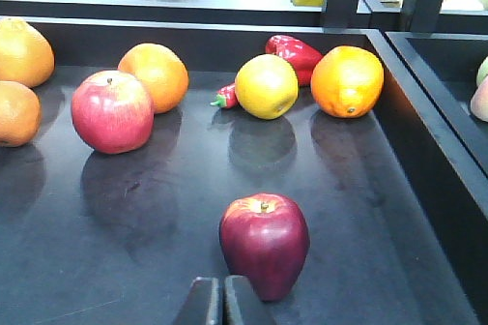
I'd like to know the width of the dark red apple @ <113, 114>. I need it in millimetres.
92 mm
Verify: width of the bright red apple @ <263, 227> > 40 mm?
yes
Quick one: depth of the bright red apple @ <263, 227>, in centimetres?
36.8 cm
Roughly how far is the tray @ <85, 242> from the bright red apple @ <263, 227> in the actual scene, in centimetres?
19.1 cm
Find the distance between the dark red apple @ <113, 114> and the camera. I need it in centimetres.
53.7 cm
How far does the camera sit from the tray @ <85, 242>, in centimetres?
46.4 cm
